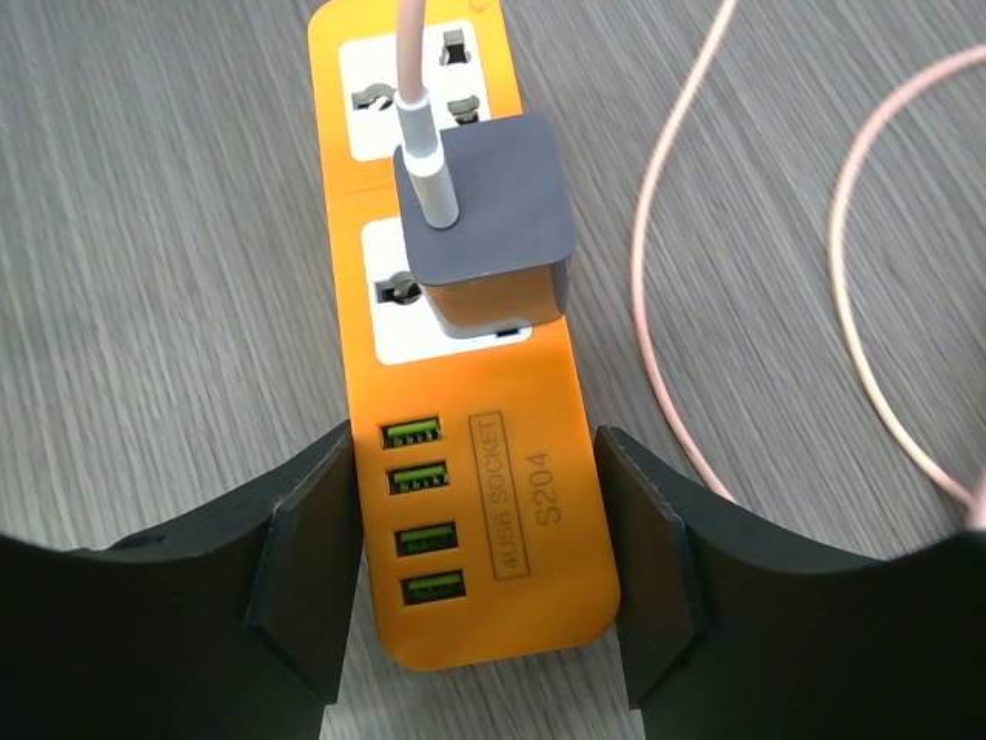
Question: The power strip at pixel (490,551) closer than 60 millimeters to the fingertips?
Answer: yes

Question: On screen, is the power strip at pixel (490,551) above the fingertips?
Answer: No.

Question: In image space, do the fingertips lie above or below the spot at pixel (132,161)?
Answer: The fingertips appear below the spot at pixel (132,161) in the shot.

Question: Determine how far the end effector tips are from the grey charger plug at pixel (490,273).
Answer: Around 6.3 centimeters, I'd say.

